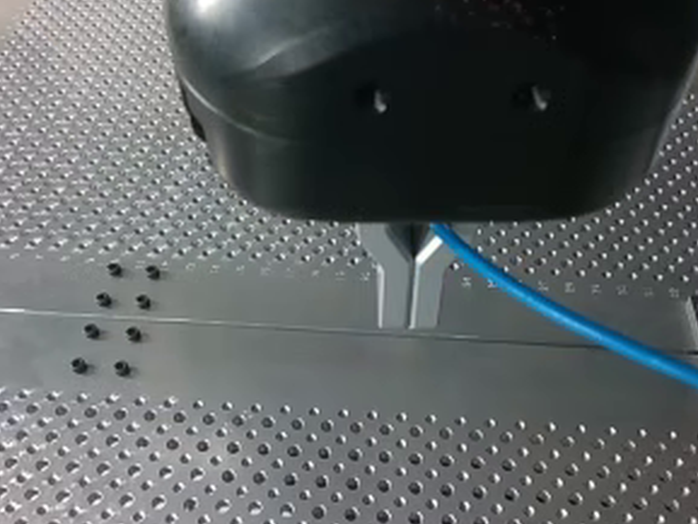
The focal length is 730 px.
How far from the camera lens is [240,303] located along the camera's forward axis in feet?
1.831

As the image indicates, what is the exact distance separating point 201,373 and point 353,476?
132mm

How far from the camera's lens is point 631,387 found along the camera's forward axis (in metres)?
0.513

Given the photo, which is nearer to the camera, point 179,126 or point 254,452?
point 254,452

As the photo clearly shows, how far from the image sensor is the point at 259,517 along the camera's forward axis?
0.446 metres

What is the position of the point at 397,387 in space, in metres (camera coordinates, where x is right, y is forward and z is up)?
(0.034, 0.511, -0.088)

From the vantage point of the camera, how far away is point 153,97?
0.727m

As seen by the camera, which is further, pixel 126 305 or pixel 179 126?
pixel 179 126

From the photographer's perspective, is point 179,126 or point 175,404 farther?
point 179,126

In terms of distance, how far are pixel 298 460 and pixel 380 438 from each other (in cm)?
5.6

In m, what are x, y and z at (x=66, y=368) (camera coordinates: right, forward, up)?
(-0.199, 0.518, -0.075)

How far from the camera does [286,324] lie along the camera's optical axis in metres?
0.546

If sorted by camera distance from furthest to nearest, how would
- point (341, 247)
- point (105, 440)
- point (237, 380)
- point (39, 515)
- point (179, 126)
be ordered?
point (179, 126), point (341, 247), point (237, 380), point (105, 440), point (39, 515)

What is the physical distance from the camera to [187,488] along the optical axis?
459 mm

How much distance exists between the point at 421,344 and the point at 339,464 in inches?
4.43

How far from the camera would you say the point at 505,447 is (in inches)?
18.90

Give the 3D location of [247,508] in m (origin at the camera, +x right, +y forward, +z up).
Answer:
(-0.063, 0.451, -0.153)

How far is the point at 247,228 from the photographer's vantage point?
0.612m

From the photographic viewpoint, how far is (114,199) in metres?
0.632

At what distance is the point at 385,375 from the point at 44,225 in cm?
31.3

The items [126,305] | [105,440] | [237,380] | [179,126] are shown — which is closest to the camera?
[105,440]

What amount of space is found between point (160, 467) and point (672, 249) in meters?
0.430

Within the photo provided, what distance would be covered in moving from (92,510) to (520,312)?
328 mm
